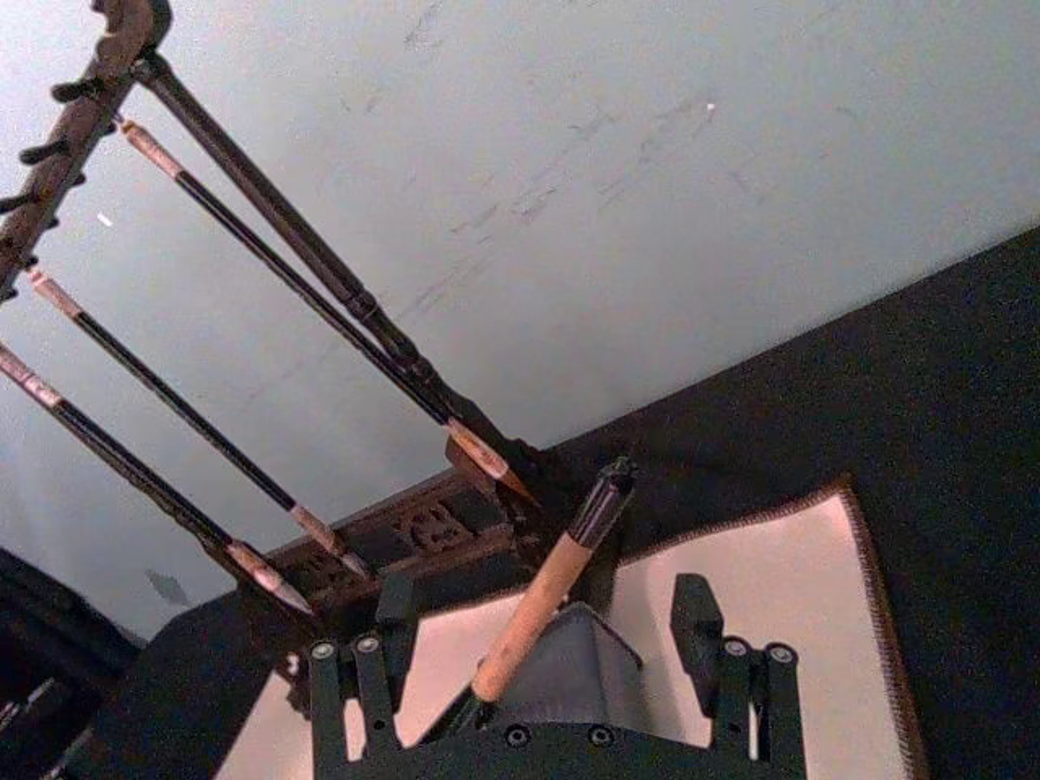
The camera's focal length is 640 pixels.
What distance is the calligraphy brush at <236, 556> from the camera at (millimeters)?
426

